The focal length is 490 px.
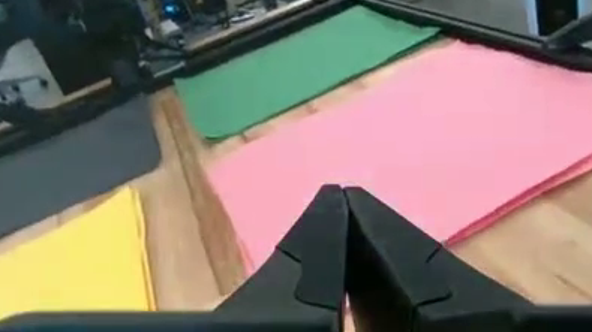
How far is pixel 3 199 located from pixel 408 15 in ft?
1.80

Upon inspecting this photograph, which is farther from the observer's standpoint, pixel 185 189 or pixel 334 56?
pixel 334 56

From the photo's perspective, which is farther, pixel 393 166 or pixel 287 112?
pixel 287 112

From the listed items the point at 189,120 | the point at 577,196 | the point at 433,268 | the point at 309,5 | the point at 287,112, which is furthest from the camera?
the point at 309,5

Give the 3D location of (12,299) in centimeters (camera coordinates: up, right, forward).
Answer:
(-10.5, -22.2, 39.2)

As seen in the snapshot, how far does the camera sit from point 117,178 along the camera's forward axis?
1.691ft

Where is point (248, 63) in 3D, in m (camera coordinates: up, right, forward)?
(0.146, -0.068, 0.683)

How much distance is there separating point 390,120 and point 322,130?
0.07 metres

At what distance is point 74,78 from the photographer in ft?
3.52

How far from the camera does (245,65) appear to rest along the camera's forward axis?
0.68m

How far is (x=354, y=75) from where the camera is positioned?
543 millimetres

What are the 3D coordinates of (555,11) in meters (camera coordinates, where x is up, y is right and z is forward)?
(0.469, 0.784, 1.432)

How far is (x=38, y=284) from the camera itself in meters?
0.40

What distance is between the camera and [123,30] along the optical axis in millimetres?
674

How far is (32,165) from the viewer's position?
24.90 inches

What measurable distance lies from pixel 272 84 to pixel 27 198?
305 mm

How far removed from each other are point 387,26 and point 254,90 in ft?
0.67

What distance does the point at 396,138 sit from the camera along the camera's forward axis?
0.41 m

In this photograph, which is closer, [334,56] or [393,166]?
[393,166]

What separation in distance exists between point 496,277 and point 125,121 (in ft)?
1.73

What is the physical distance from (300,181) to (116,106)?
0.42m

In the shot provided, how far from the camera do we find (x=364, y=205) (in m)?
0.10

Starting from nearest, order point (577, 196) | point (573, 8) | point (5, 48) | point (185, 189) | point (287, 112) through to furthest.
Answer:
point (577, 196) < point (185, 189) < point (287, 112) < point (5, 48) < point (573, 8)
